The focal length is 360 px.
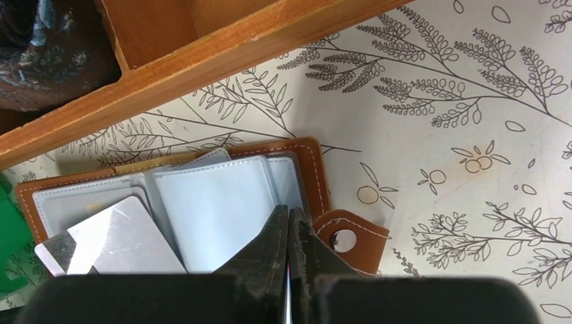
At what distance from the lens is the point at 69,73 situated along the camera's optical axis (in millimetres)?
99

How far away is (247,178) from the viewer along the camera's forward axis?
0.15 meters

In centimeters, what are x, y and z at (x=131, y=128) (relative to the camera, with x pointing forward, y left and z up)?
(17.5, 7.6, 1.7)

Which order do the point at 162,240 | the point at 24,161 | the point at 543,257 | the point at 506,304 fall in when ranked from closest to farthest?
the point at 506,304 < the point at 543,257 < the point at 162,240 < the point at 24,161

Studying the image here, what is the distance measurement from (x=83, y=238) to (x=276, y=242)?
112 mm

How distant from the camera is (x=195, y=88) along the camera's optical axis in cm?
15.1

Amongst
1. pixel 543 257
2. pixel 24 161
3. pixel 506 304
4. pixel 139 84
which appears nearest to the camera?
pixel 506 304

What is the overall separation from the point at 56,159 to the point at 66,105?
0.10 meters

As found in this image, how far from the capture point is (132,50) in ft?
0.36

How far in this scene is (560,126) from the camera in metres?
0.12

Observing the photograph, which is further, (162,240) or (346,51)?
(162,240)

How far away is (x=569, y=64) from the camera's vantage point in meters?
0.11

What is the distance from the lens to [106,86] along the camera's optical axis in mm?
112

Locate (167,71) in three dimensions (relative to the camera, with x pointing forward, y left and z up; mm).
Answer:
(103, 34, 26)

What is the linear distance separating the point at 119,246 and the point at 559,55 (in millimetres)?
189

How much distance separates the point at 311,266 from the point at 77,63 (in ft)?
0.27

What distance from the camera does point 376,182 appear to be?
0.14 metres

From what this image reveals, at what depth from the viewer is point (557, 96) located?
0.372 feet

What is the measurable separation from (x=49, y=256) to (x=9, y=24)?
100 mm

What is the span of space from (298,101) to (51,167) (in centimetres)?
15.3

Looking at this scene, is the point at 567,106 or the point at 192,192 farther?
the point at 192,192

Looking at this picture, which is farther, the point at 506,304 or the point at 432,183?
the point at 432,183

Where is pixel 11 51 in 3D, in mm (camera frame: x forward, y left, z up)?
(90, 70, 28)
